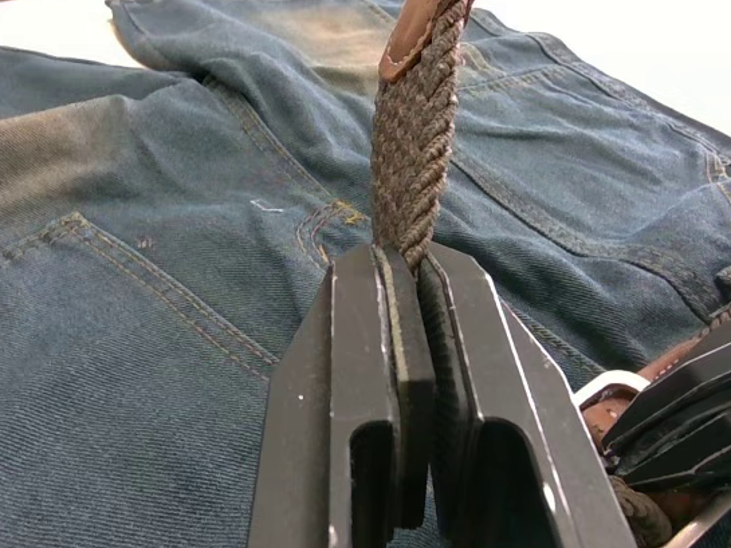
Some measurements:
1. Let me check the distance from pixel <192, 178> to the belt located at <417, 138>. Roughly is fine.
Pixel <192, 178> and the belt located at <417, 138> are 19 cm apart.
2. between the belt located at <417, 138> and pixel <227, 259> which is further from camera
Of the belt located at <417, 138> and pixel <227, 259>, the more distant from the viewpoint is pixel <227, 259>.
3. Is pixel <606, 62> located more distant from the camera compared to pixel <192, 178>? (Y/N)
Y.
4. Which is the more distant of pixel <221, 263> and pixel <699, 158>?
Between pixel <221, 263> and pixel <699, 158>, the greater distance from the camera belongs to pixel <699, 158>.
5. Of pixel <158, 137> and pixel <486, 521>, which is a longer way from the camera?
Comparing pixel <486, 521> and pixel <158, 137>, the more distant object is pixel <158, 137>.
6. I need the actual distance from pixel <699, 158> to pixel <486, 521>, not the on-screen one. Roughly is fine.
The straight-line distance between pixel <699, 158> and pixel <486, 521> is 31 cm.
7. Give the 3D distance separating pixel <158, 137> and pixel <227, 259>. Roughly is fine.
Measured in 3D, the distance from pixel <158, 137> to pixel <227, 259> is 9 cm.
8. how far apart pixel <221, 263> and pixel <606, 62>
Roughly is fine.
Measured in 3D, the distance from pixel <221, 263> to pixel <606, 62> is 36 cm.
